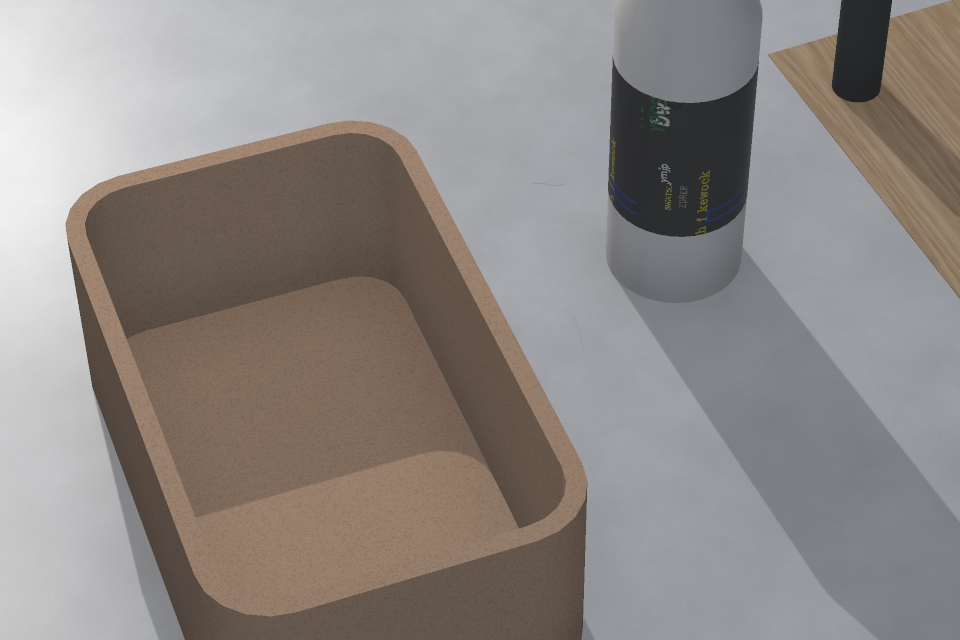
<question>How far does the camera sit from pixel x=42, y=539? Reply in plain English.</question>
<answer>The distance between the lens and pixel x=42, y=539 is 105.3cm.</answer>
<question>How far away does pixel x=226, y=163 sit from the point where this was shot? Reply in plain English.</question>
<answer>From the lens, pixel x=226, y=163 is about 108.0cm away.</answer>
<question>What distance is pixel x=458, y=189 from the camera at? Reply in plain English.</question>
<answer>The image puts pixel x=458, y=189 at a depth of 119.4cm.</answer>
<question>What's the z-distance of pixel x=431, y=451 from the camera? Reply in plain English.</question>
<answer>Pixel x=431, y=451 sits 108.0cm from the camera.</answer>
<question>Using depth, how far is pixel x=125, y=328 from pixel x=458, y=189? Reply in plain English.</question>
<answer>The distance of pixel x=125, y=328 from pixel x=458, y=189 is about 17.1cm.</answer>
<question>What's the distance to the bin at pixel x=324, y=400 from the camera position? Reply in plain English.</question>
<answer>The camera is separated from the bin at pixel x=324, y=400 by 110.0cm.</answer>
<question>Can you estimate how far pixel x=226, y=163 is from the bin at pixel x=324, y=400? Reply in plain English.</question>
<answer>The Euclidean distance from the bin at pixel x=324, y=400 to pixel x=226, y=163 measures 10.7cm.</answer>
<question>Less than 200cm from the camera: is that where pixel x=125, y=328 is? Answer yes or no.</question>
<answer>yes</answer>
